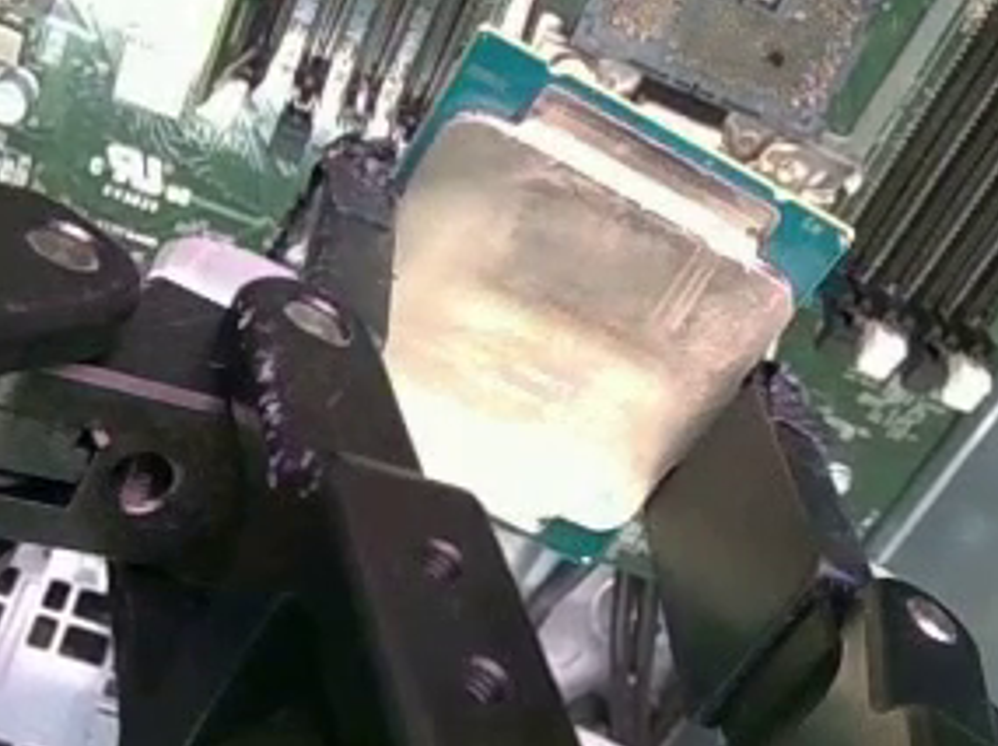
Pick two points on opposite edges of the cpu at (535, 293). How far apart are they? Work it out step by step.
True span ≈ 4.1 cm
Endpoints: (395, 213), (723, 401)
Span in pixels = sqrt((723 - 395)^2 + (401 - 213)^2) = 378 px
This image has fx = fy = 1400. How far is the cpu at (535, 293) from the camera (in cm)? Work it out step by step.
Distance from the camera = focal length * true span / span in pixels = 1400 * 4.1 / 378 = 15.2 cm
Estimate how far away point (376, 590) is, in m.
0.080
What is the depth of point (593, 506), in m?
0.160
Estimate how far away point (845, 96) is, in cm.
26.3
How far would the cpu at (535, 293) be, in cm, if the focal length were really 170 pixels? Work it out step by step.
Distance from the camera = focal length * true span / span in pixels = 170 * 4.1 / 378 = 1.8 cm
